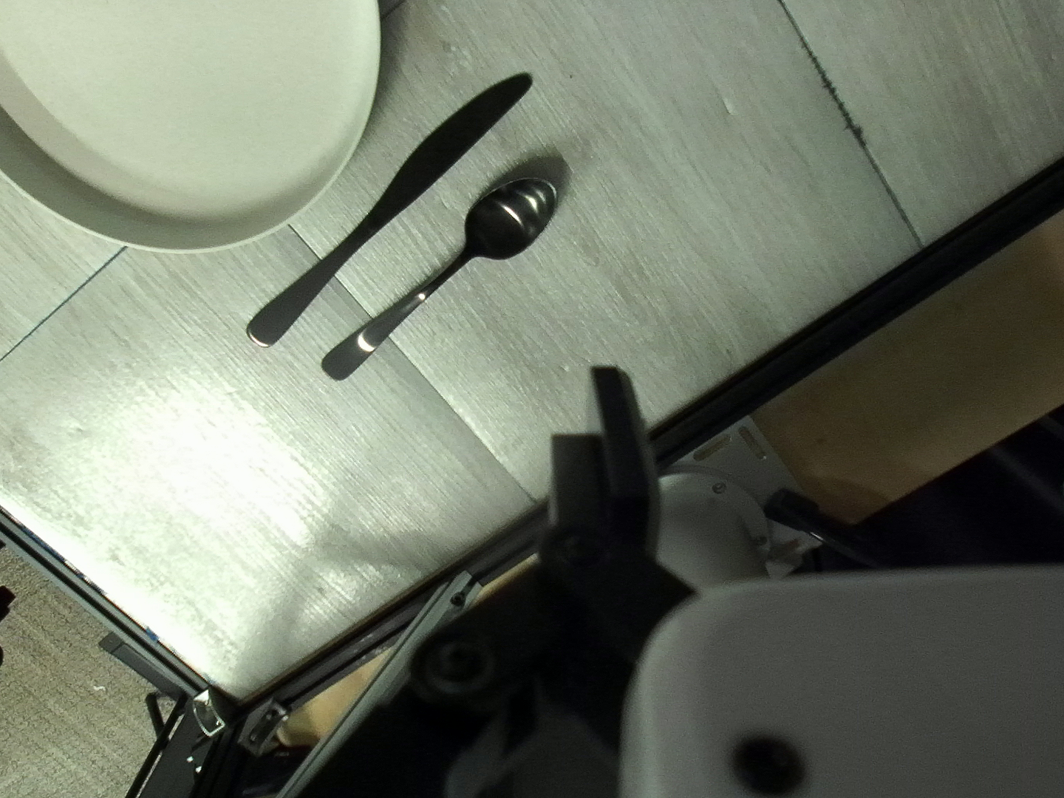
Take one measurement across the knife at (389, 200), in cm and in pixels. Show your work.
Actual size ~ 23.7 cm
Opposite edges: (251, 338), (516, 74)
Apparent size = sqrt((516 - 251)**2 + (338 - 74)**2) = 374 px
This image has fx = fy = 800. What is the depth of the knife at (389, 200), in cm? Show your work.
Distance = focal length * actual size / apparent size = 800 * 23.7 / 374 = 50.7 cm
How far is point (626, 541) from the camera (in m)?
0.11
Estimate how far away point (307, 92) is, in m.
0.46
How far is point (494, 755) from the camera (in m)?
0.10
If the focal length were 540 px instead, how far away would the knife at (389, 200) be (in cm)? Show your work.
Distance = focal length * actual size / apparent size = 540 * 23.7 / 374 = 34.2 cm
